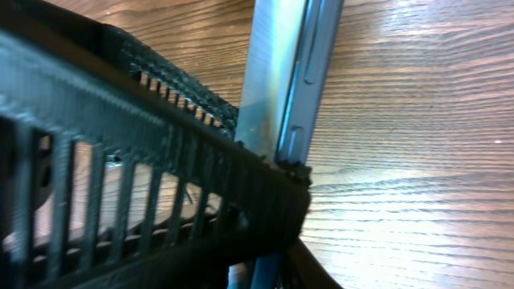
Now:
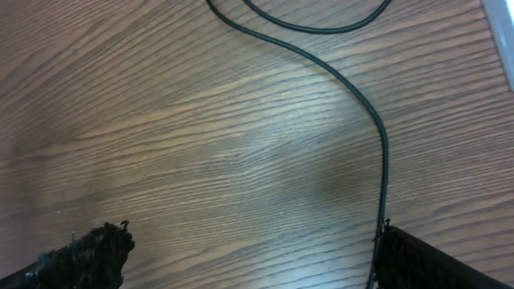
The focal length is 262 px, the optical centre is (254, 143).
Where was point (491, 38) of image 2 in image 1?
out of view
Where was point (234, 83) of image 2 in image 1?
out of view
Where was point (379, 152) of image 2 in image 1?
out of view
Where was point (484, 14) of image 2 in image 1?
out of view
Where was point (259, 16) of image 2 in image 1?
out of view
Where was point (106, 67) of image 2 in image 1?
out of view
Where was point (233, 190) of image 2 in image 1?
[418, 94]
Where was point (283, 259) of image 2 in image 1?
[467, 206]
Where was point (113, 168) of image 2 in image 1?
[228, 38]
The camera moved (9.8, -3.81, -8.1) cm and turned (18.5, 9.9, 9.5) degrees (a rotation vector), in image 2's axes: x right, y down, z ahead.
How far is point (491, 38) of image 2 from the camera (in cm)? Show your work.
Same point in image 1: out of view, so can't triangulate
Estimated depth ≈ 21.1 cm
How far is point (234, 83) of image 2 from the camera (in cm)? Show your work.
Same point in image 1: out of view, so can't triangulate
Estimated depth ≈ 26.5 cm
